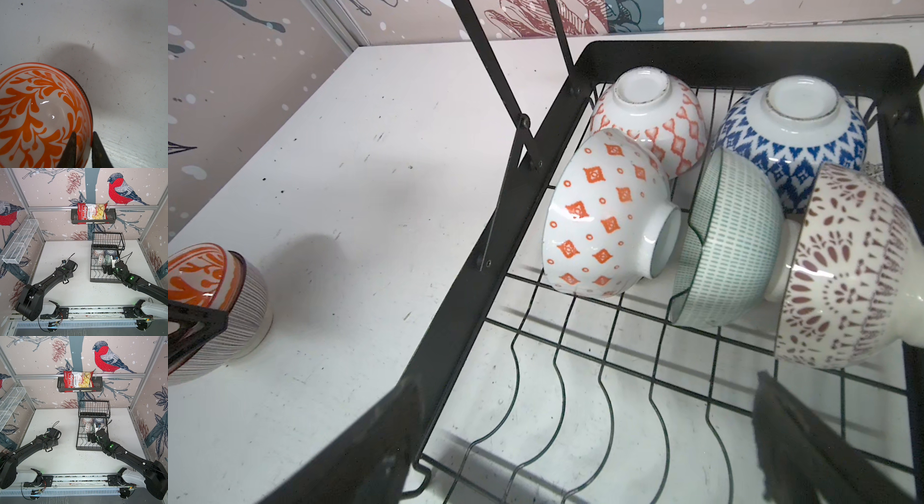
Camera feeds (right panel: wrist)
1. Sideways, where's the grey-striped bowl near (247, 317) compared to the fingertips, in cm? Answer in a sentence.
Measured left/right from the fingertips, the grey-striped bowl near (247, 317) sits 30.9 centimetres left.
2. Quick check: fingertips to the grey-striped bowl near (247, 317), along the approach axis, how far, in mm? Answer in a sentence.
Measured along the approach axis, the fingertips are short of the grey-striped bowl near (247, 317) by 159 millimetres.
